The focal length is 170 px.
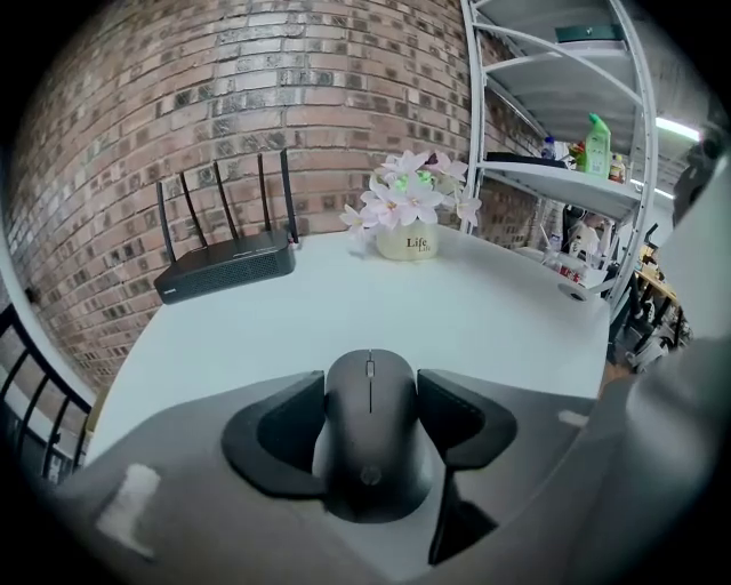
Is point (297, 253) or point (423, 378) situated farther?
point (297, 253)

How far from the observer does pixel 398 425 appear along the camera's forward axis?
0.07m

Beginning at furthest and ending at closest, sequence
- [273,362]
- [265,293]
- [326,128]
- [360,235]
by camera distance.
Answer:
[326,128] → [360,235] → [265,293] → [273,362]

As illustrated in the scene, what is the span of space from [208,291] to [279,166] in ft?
1.15

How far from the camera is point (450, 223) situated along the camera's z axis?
66.2 centimetres

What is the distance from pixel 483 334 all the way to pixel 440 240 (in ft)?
1.11

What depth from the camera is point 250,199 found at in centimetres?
37.2

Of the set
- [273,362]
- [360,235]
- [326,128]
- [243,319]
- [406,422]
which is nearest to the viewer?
[406,422]

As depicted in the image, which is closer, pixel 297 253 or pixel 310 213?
pixel 297 253

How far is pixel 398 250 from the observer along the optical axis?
303 millimetres

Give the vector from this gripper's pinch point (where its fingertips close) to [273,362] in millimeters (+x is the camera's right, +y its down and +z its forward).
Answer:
(-90, 12, 22)

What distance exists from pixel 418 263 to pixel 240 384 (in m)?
0.30

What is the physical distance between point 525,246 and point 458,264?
51.94 inches

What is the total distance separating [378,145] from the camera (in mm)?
424

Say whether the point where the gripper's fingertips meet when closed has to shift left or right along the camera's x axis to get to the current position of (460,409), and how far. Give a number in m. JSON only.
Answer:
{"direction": "right", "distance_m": 0.028}

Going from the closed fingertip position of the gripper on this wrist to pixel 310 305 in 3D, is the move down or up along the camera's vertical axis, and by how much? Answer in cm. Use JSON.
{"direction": "up", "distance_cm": 3.1}

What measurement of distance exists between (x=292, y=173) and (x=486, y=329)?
0.52 m

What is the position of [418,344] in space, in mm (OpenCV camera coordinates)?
(46, 53, 151)

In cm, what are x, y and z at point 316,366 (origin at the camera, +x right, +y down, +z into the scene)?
(-4.3, 6.5, 13.2)

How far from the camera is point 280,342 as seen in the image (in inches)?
5.98

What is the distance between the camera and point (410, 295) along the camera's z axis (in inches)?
8.63

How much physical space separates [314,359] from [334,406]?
6.0 centimetres

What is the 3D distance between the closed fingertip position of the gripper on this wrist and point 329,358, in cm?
5.1

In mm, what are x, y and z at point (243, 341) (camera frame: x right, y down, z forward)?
(-127, 55, 149)

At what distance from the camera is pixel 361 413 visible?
3.09 inches

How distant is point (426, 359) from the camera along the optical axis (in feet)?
0.45

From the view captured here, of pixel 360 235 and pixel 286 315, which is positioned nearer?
pixel 286 315
